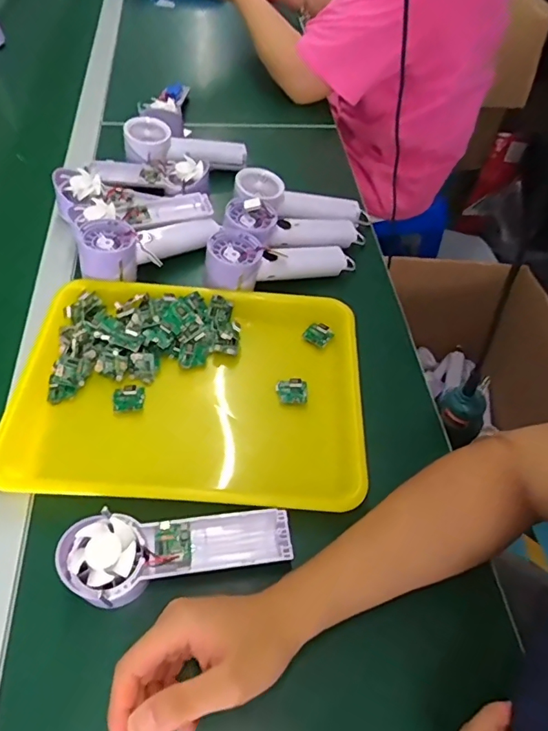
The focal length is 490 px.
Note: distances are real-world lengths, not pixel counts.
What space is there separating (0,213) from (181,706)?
891mm

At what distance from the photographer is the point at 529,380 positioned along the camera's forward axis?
1.243 meters

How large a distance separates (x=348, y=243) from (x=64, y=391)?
15.56 inches

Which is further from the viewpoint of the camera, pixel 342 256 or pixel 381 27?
pixel 381 27

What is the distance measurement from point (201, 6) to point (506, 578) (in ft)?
3.806

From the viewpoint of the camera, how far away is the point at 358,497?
16.60 inches

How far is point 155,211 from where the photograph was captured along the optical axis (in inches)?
24.95

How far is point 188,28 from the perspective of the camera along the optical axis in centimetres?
107.1

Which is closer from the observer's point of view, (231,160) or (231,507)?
(231,507)

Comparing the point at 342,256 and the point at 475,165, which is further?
the point at 475,165

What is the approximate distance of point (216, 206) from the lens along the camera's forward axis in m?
0.743

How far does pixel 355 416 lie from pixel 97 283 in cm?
32.1

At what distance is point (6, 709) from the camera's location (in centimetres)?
34.6

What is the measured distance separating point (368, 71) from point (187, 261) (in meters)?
0.509

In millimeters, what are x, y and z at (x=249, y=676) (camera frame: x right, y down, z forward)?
(-15, 197, 308)

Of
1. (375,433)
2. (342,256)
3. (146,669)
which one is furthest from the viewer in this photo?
(375,433)

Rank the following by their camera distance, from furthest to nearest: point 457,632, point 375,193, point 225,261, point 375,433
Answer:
1. point 375,193
2. point 375,433
3. point 225,261
4. point 457,632

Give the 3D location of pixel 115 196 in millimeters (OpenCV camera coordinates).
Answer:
(-211, -225, 647)

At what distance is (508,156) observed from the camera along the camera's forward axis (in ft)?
5.158

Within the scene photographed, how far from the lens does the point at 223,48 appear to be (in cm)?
105.6

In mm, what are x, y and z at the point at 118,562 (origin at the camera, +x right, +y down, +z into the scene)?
(-116, 147, 364)

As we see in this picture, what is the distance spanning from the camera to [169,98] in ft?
2.435

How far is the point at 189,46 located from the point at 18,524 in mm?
1113
